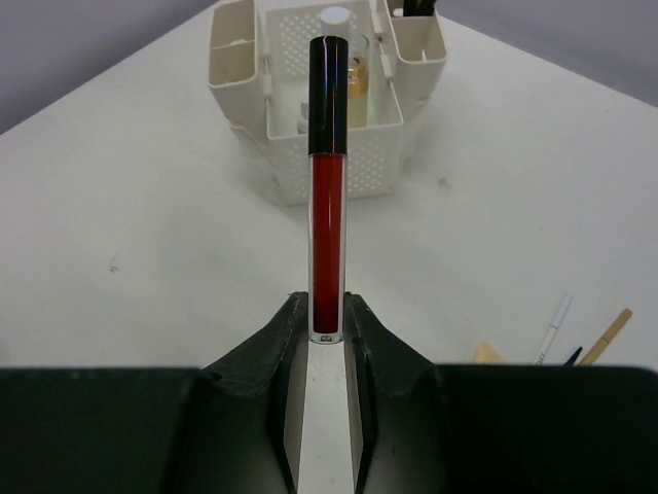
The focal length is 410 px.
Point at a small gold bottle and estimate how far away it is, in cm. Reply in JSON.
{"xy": [357, 71], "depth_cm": 38.6}
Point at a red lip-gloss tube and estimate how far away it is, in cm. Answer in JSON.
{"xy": [327, 71], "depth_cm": 13.2}
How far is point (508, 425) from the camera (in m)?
0.03
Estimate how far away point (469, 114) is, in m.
0.49
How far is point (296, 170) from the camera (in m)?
0.39
